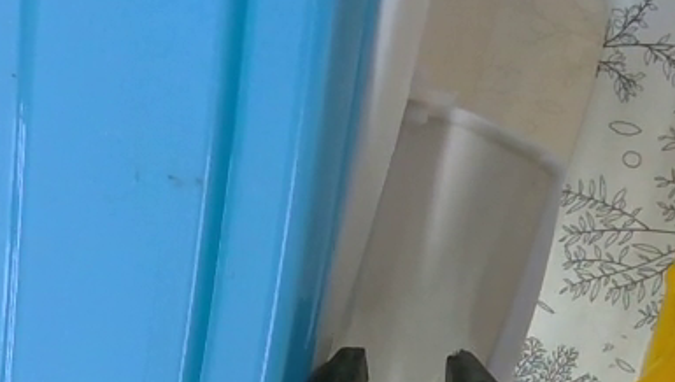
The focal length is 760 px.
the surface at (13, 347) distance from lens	15 cm
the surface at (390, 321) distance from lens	15 cm
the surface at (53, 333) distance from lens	14 cm
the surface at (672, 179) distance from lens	26 cm
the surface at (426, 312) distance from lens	15 cm
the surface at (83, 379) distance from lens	14 cm
